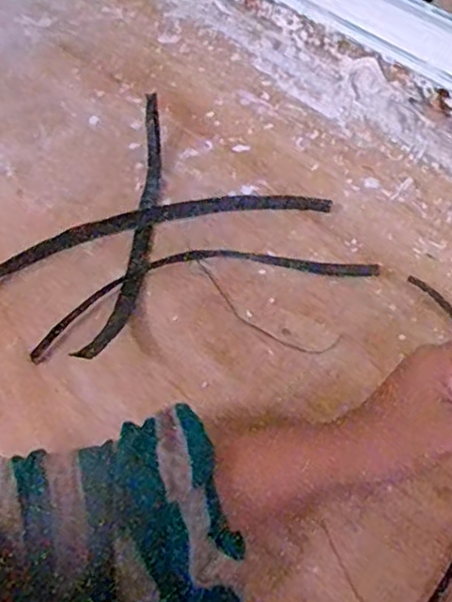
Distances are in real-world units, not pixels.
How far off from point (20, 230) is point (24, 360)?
125mm

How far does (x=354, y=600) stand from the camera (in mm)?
391

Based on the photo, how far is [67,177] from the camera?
0.58m

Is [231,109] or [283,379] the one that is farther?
[231,109]

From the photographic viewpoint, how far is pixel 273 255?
1.753 feet

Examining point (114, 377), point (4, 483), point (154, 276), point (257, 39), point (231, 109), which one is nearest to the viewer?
point (4, 483)

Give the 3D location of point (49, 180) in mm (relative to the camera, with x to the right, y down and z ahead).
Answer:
(-158, -108, 582)

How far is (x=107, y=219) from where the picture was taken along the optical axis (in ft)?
1.78

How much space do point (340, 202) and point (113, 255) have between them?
0.20m

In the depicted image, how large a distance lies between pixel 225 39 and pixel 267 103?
0.381 feet

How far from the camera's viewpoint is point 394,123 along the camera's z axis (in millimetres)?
623

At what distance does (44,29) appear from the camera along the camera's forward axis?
715 millimetres

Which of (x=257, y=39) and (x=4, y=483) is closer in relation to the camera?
(x=4, y=483)

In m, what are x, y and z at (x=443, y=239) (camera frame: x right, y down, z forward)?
(0.181, -0.052, 0.544)

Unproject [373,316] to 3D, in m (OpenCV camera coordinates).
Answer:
(0.113, 0.012, 0.503)

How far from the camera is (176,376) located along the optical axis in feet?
1.55

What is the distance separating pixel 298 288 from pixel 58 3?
479 millimetres

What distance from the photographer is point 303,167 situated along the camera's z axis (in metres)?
0.59

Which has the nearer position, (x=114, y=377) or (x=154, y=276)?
(x=114, y=377)

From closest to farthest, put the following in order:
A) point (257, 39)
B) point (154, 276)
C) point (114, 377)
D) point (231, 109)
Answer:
1. point (114, 377)
2. point (154, 276)
3. point (231, 109)
4. point (257, 39)

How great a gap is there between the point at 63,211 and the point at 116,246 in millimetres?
70

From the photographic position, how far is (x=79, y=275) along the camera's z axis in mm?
514

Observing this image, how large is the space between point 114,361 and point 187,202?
0.15 m
